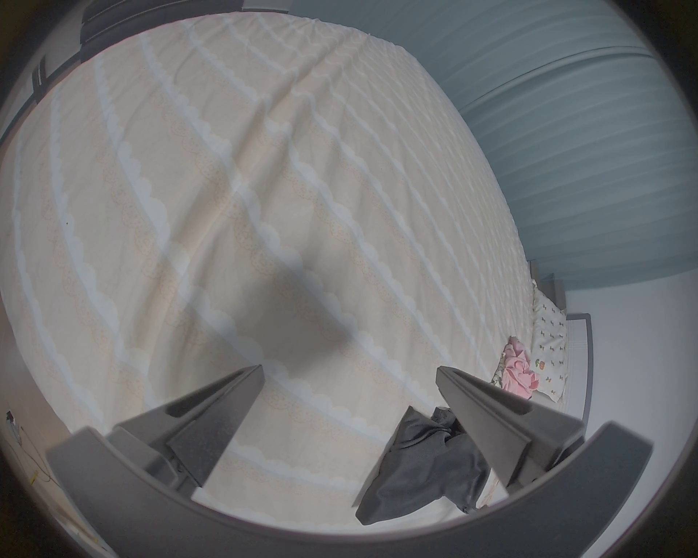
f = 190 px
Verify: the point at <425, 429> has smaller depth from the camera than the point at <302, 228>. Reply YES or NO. NO
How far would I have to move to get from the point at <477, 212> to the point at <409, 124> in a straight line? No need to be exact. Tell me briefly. They're about 0.30 m apart.
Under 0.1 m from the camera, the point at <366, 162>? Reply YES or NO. NO
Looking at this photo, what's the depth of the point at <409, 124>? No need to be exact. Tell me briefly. Looks like 0.32 m.
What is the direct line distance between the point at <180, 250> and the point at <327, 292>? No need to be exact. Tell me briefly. My estimate is 0.13 m.
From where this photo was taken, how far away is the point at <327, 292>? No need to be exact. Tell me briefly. 0.18 m from the camera.
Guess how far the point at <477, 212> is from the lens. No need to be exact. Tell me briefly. Around 0.45 m.
